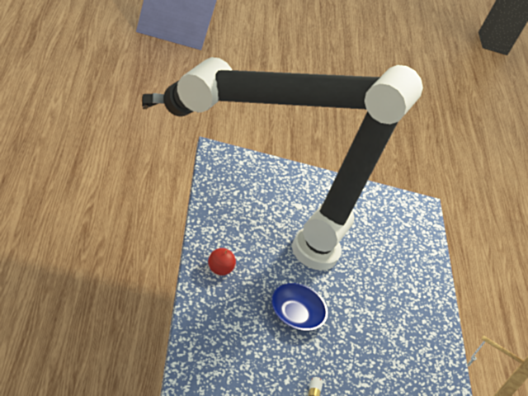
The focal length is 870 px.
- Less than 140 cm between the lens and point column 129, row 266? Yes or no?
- no
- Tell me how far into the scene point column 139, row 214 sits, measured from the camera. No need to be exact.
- 302 cm
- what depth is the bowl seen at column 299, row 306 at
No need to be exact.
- 208 cm
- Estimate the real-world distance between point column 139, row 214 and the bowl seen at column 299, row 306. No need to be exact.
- 109 cm
